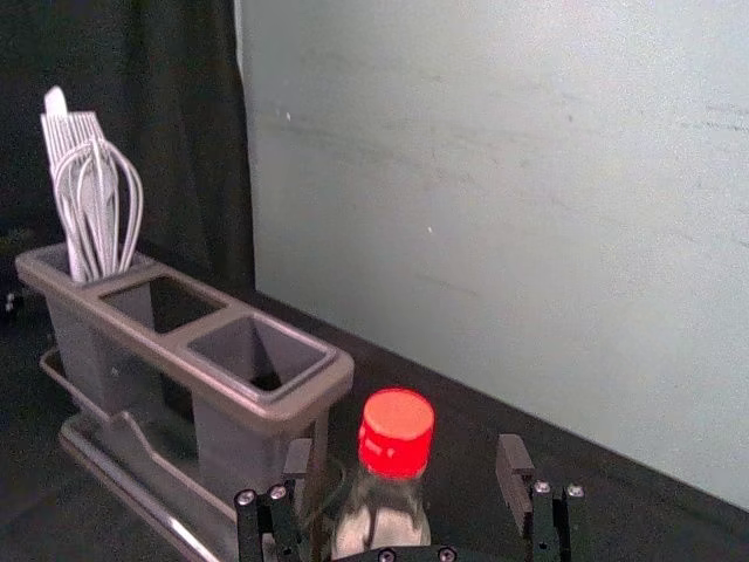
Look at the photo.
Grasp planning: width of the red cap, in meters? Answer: 0.029 meters
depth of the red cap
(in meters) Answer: 0.178 meters
